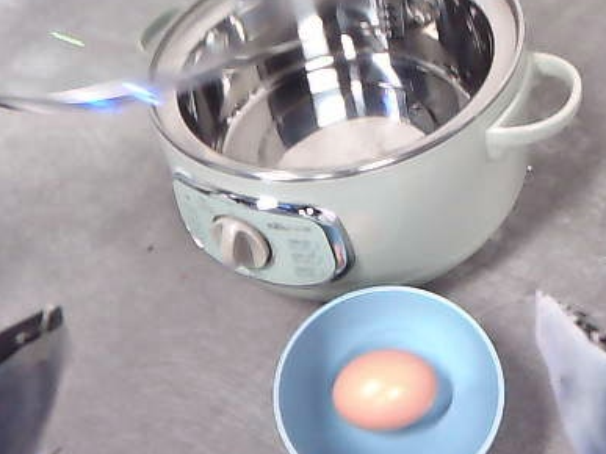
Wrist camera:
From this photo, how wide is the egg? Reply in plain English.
To grasp the egg, the gripper must open about 5.8 centimetres.

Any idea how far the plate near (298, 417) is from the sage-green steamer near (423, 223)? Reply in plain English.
A straight line from the plate to the sage-green steamer would be 12.8 centimetres long.

